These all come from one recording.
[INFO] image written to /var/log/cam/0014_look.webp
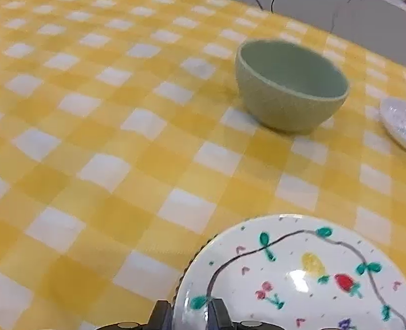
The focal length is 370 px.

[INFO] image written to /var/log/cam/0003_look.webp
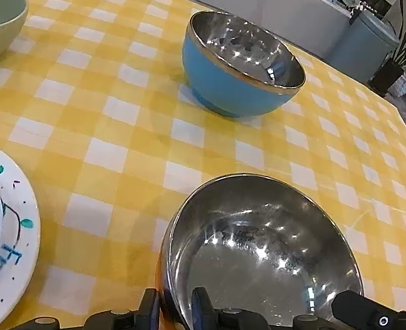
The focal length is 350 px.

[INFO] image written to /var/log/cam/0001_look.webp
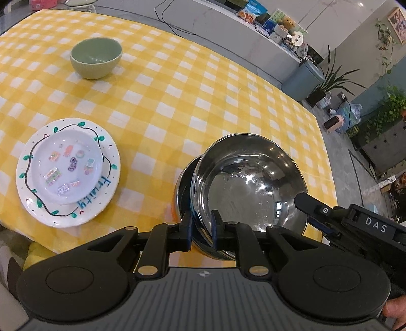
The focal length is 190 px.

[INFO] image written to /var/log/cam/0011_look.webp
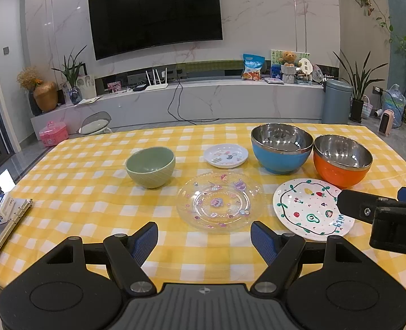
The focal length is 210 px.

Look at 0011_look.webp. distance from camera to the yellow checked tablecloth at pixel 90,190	16 inches
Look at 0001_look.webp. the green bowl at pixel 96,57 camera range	10 inches
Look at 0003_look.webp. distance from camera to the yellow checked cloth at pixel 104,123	11 inches
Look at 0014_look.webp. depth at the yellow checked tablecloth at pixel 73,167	9 inches
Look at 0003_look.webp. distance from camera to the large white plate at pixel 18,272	6 inches
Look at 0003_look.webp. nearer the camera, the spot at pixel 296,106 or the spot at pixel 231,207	the spot at pixel 231,207
